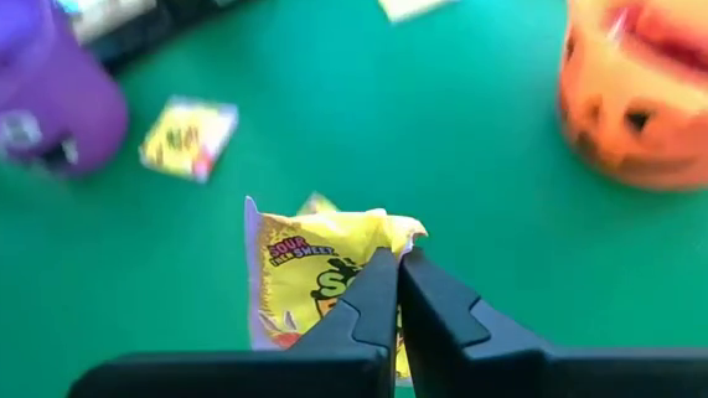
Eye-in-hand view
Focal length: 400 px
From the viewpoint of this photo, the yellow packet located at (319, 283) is 0.123 m away.
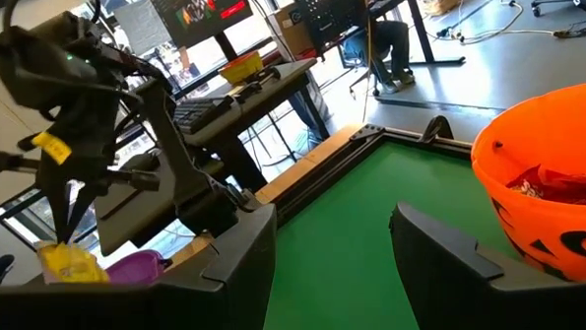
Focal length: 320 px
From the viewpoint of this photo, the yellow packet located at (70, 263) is 0.397 m away.
